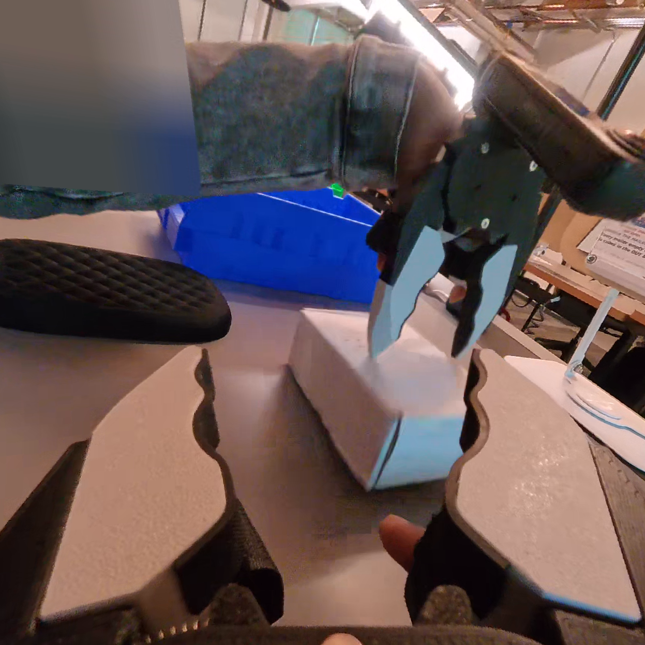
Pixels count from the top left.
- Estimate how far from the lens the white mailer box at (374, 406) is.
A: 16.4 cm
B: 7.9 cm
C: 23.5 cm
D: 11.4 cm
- C
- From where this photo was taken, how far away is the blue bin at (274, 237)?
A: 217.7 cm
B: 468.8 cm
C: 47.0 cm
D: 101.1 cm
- C
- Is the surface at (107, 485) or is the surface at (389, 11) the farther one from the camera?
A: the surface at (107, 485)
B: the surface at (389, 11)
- B
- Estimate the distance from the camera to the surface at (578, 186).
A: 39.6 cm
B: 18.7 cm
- B
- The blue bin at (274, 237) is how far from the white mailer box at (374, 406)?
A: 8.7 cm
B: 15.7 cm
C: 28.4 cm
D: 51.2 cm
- C
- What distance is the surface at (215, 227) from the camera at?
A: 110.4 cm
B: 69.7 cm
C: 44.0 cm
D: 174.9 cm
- C
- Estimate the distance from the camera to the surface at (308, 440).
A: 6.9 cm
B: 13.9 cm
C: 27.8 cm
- C
